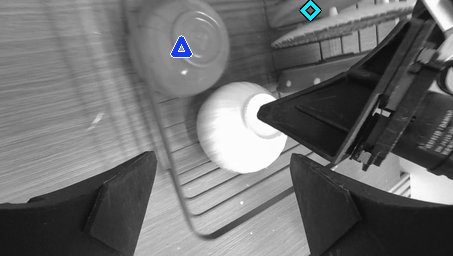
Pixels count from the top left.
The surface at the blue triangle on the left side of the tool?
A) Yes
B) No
A

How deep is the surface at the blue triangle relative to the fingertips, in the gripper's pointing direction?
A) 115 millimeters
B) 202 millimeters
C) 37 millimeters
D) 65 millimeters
A

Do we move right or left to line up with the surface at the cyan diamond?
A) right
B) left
A

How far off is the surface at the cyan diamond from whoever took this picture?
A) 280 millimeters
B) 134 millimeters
A

